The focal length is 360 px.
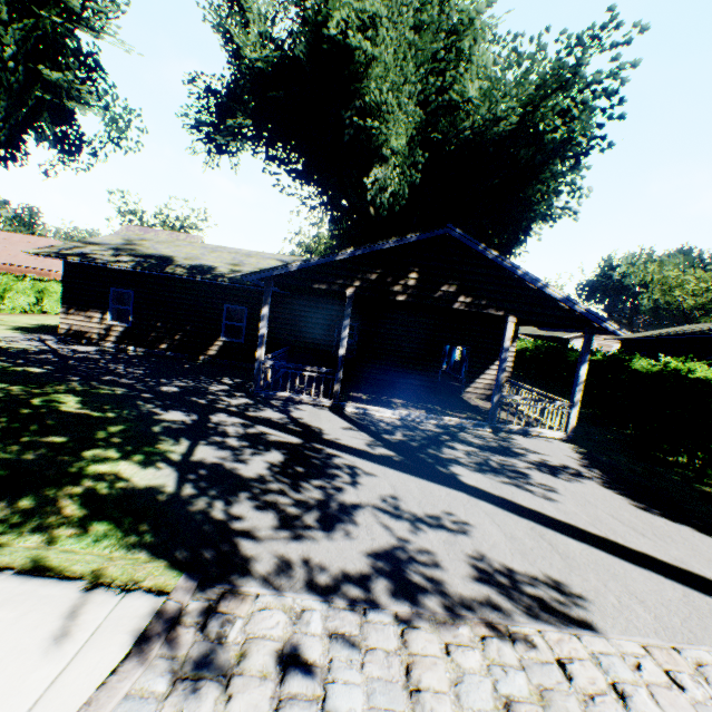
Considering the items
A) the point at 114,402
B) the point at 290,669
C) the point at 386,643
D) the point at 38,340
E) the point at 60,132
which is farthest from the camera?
the point at 60,132

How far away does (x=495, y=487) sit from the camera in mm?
6962

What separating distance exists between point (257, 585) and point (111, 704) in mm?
1439

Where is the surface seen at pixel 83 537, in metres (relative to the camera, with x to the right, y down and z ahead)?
(-3.04, 2.02, 3.97)

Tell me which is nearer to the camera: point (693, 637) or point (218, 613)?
point (218, 613)

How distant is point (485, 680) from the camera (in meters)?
2.98

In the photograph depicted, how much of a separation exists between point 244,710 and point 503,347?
10469mm

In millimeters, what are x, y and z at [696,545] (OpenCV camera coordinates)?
(5576, 3097, 5847)

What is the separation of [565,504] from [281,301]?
1270 cm

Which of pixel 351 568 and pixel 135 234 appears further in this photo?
pixel 135 234

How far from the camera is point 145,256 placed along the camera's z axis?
1598 cm

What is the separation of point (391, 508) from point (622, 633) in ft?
9.64

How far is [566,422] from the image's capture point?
11.4 metres

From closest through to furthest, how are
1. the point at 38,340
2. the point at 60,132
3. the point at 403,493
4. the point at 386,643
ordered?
the point at 386,643
the point at 403,493
the point at 38,340
the point at 60,132

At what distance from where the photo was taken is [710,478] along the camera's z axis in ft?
28.4

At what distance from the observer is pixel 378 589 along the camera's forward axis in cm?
384

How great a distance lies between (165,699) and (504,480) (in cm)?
657

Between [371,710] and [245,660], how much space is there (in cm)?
103

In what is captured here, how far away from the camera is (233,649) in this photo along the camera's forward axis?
9.54ft

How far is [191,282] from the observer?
15.6 metres

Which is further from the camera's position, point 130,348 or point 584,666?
point 130,348

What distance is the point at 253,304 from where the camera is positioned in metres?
15.8

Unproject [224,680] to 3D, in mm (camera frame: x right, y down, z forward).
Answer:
(-974, 2401, 2643)
